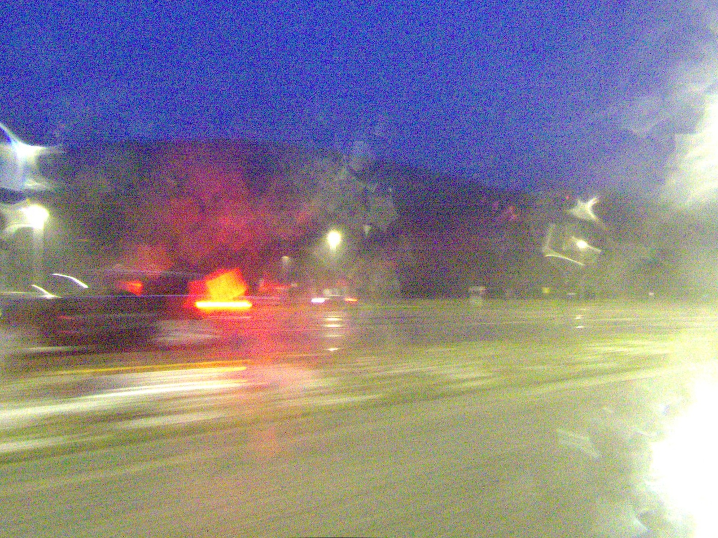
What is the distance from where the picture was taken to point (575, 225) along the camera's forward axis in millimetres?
33557

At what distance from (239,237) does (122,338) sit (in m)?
2.72

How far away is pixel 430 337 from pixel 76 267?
6541mm

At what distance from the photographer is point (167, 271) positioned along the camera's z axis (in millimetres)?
8124

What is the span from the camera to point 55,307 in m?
6.99

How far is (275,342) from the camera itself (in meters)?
8.90

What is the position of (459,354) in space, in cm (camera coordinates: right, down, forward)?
(172, 141, 768)

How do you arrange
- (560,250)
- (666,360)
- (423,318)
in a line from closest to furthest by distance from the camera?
1. (666,360)
2. (423,318)
3. (560,250)

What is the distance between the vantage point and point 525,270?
33.8m

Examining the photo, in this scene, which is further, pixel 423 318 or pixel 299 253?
pixel 299 253

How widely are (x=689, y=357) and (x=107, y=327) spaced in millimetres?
10383

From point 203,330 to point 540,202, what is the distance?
106 feet

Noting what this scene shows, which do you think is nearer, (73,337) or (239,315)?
(73,337)

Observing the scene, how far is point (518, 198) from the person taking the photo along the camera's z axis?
35687 mm

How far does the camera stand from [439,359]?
7213 mm

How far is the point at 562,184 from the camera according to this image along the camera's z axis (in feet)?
110

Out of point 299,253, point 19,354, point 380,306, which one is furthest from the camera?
point 299,253

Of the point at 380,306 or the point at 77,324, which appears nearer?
the point at 77,324

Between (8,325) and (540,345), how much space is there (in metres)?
9.41

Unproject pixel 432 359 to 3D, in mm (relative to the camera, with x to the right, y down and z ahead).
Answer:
(1192, 1414, 7263)

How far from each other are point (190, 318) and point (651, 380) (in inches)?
300

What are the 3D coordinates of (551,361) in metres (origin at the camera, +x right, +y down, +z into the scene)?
(3.15, 1.46, 7.41)

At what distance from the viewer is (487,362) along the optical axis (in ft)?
23.1
